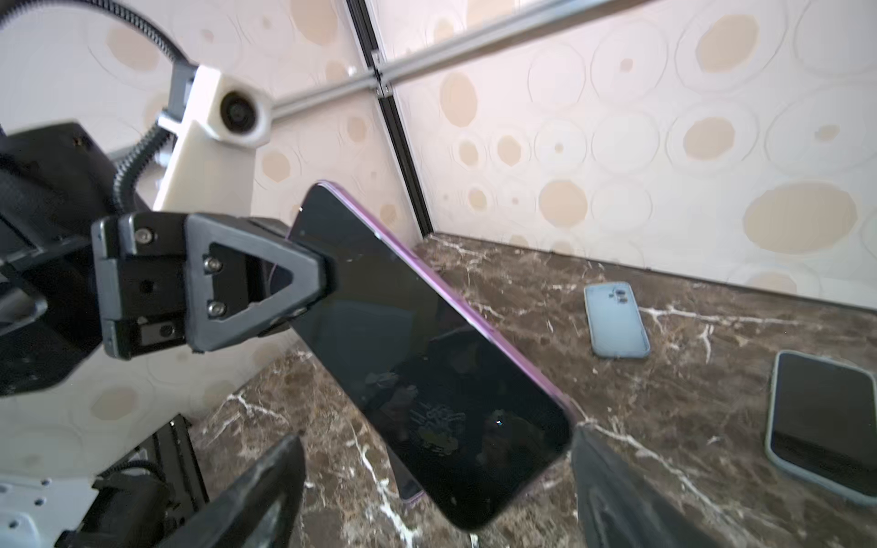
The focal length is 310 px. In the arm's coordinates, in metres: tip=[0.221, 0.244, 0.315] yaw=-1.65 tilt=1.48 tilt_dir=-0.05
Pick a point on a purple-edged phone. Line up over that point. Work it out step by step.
Purple-edged phone: at (461, 406)
Spot straight below the gripper: (464, 510)
Error right in the picture ~ 0.007 m
Error up in the picture ~ 0.021 m
Picture right, in the arm's axes = (cos(yaw), sin(yaw)) = (cos(-1.65), sin(-1.65)) = (-0.079, -0.997)
Picture up, in the arm's axes = (-sin(yaw), cos(yaw)) = (0.997, -0.079)
Move = error right * picture right + error up * picture up = 0.007 * (-0.079, -0.997) + 0.021 * (0.997, -0.079) = (0.020, -0.009) m
Goal = tip + move = (0.221, 0.244) + (0.020, -0.009) = (0.241, 0.235) m
Distance to move = sqrt(0.020**2 + (-0.009)**2) = 0.022 m
Lined up already (within 0.02 m)? 0.022 >= 0.02, so no
